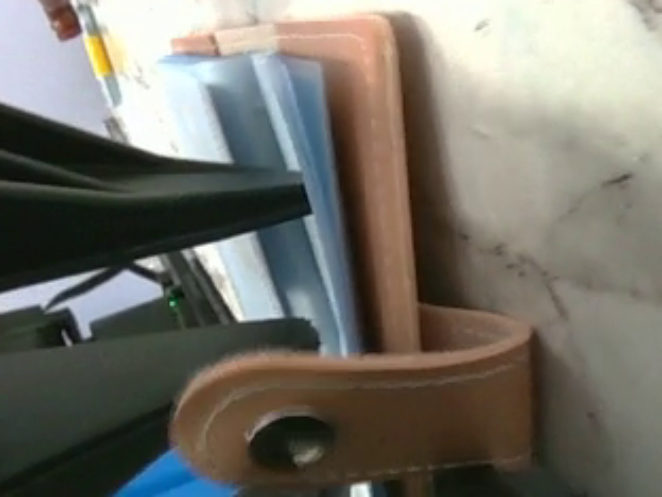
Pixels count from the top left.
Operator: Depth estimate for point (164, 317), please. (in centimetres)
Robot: 49.8 cm.
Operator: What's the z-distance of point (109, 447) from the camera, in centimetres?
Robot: 13.9 cm.
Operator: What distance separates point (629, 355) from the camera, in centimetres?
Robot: 8.4 cm.
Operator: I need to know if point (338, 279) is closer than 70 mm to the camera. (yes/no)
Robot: No.
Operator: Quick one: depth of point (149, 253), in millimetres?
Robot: 138 mm.
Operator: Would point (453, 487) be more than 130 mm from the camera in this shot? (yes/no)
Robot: No.
